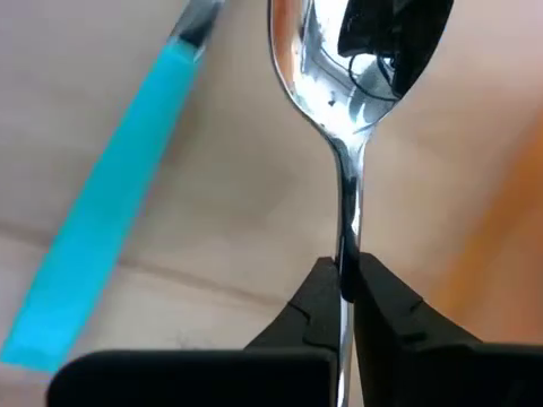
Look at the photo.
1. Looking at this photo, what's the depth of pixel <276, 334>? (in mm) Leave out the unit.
63
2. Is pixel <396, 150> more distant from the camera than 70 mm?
yes
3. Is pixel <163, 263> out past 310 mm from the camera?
no
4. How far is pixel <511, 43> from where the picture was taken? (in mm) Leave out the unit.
128
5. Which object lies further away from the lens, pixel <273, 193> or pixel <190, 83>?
pixel <273, 193>
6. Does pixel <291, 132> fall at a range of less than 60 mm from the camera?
no
